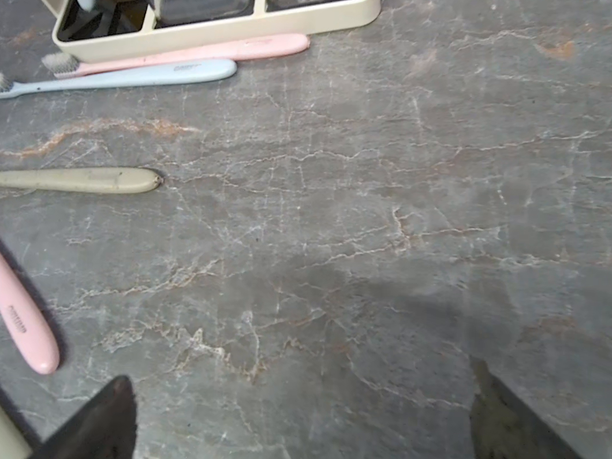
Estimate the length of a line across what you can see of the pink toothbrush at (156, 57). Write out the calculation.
Real size ≈ 18.4 cm
Edge pixels: (45, 66), (308, 45)
Size in pixels = √((308 - 45)² + (66 - 45)²) = 264 px
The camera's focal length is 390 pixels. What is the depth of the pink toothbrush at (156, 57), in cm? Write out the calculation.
Depth = focal length × real size / size in pixels = 390 × 18.4 / 264 = 27.2 cm
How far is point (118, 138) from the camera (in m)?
0.25
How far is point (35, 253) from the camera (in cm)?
22.2
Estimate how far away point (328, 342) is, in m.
0.18
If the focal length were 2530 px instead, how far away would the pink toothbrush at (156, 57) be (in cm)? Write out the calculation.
Depth = focal length × real size / size in pixels = 2530 × 18.4 / 264 = 176.3 cm
